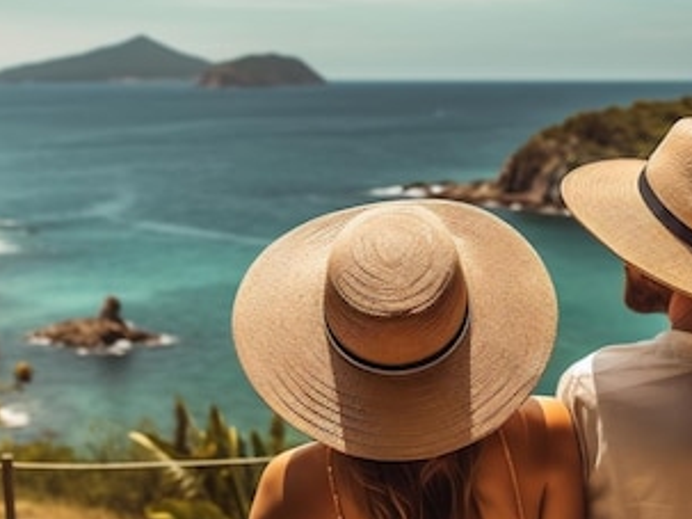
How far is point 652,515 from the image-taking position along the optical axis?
1504mm

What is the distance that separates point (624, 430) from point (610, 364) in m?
0.10

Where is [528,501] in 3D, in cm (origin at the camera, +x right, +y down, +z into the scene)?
(27, 36, 151)

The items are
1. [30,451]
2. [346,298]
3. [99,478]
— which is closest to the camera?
[346,298]

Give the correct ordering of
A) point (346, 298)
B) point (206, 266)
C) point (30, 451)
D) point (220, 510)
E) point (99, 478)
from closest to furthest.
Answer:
point (346, 298)
point (220, 510)
point (99, 478)
point (30, 451)
point (206, 266)

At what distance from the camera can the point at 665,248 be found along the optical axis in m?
1.49

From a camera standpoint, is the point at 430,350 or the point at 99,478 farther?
the point at 99,478

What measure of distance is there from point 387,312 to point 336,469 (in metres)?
0.27

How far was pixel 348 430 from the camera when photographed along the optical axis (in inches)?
54.2

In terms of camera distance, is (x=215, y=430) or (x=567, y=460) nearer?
(x=567, y=460)

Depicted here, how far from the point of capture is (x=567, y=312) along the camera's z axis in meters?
28.8

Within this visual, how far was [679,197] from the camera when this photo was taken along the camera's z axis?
150 cm

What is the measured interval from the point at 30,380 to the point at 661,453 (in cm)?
2987

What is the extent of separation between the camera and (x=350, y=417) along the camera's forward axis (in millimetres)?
1384

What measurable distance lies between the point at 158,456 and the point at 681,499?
256 inches

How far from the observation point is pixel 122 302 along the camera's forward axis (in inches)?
1631

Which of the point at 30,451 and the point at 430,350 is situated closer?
the point at 430,350

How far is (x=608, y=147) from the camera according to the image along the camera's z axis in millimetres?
34005

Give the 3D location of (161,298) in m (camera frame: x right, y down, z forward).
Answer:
(-7.47, 1.59, 42.10)

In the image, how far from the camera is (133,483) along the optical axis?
37.1 ft

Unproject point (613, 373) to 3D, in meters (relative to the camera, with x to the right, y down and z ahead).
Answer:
(0.39, 0.17, 1.48)

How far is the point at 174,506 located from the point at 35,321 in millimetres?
33173

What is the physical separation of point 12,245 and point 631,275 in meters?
56.3
